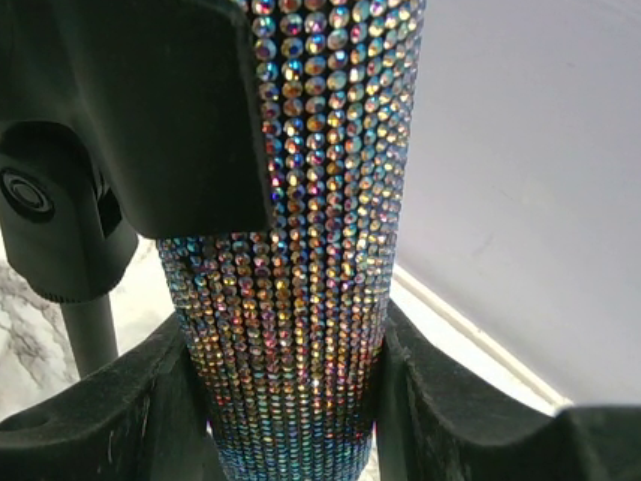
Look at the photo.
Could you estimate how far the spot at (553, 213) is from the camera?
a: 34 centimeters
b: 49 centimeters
a
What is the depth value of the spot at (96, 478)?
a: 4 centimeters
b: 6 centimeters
b
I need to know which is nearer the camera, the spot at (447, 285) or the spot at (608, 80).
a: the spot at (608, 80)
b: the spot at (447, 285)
a
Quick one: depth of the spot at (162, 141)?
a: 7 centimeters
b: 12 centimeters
a
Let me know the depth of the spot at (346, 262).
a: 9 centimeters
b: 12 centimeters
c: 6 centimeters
a
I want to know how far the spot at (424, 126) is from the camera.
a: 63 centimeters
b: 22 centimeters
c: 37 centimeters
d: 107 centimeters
c
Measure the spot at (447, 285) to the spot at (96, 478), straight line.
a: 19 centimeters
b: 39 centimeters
b
